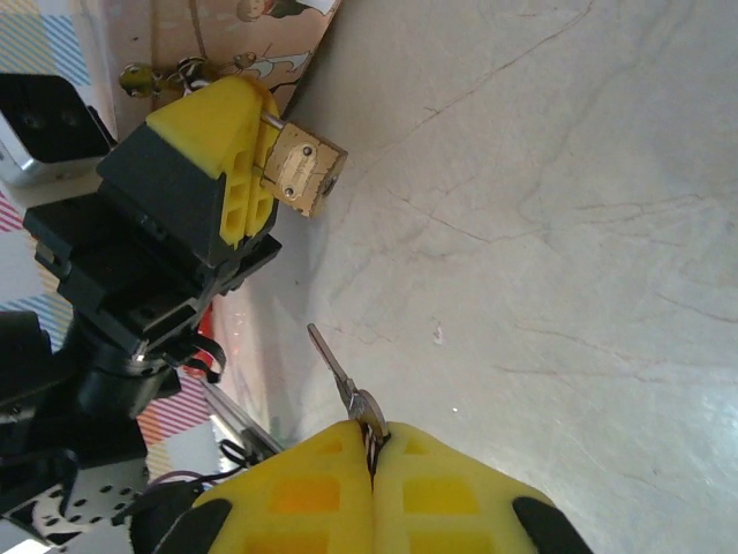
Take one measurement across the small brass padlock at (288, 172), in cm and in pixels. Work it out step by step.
Real size ≈ 2.9 cm
Edge pixels: (276, 199), (308, 132)
Apparent size = √((308 − 276)² + (199 − 132)²) = 74 px
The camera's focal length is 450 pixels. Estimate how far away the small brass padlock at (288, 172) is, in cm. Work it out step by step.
Depth = focal length × real size ÷ apparent size = 450 × 2.9 ÷ 74 = 17.6 cm
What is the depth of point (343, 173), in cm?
22.9
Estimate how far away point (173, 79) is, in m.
0.176
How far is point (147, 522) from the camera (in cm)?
37.7
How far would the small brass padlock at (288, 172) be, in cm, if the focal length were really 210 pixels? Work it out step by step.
Depth = focal length × real size ÷ apparent size = 210 × 2.9 ÷ 74 = 8.2 cm
